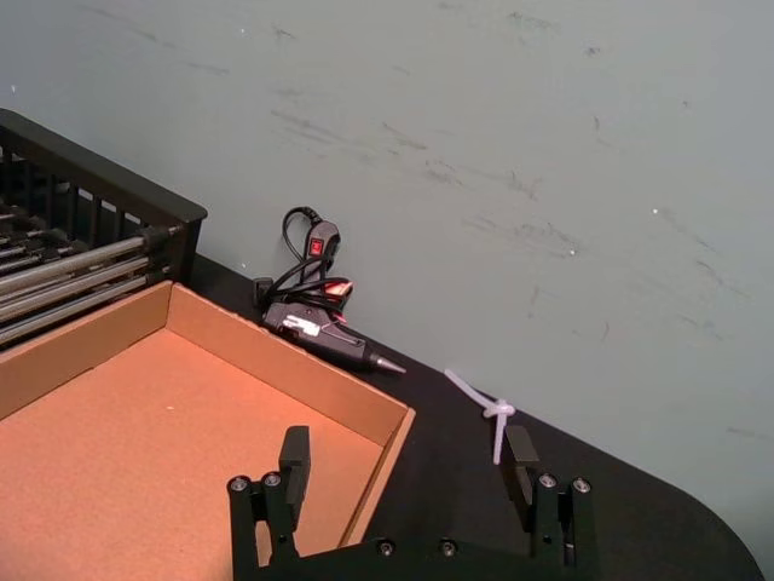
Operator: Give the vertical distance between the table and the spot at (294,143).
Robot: 14cm
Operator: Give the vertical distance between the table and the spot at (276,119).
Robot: 15cm
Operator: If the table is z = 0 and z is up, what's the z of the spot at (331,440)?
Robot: 0cm
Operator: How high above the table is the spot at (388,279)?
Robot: 6cm
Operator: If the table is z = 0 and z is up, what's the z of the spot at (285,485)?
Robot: 12cm
